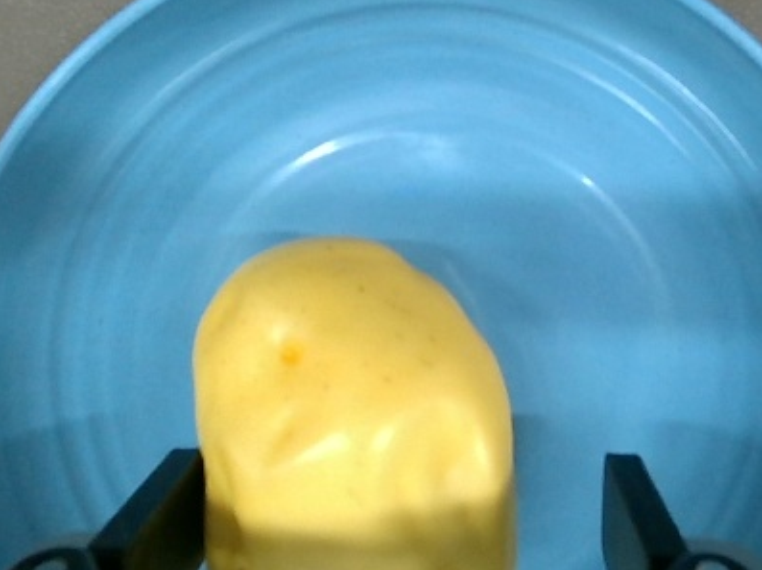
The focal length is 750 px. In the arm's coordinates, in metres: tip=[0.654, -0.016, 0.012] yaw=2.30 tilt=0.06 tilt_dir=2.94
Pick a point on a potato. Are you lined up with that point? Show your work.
Potato: pixel (356, 434)
Going straight down, the gripper lands at: (412, 476)
Gap right in the image: about -0.008 m
Gap up in the image: about 0.025 m
Image right, in the arm's axes = (cos(yaw), sin(yaw)) = (cos(2.30), sin(2.30)) = (-0.666, 0.746)
Image up, in the arm's axes = (-sin(yaw), cos(yaw)) = (-0.746, -0.666)
Move = gap right * image right + gap up * image up = -0.008 * (-0.666, 0.746) + 0.025 * (-0.746, -0.666) = (-0.013, -0.023) m
Goal = tip + move = (0.654, -0.016) + (-0.013, -0.023) = (0.641, -0.039) m
Length of the move = sqrt((-0.013)^2 + (-0.023)^2) = 0.026 m
Lined up (within 0.02 m)? 0.026 >= 0.02, so no
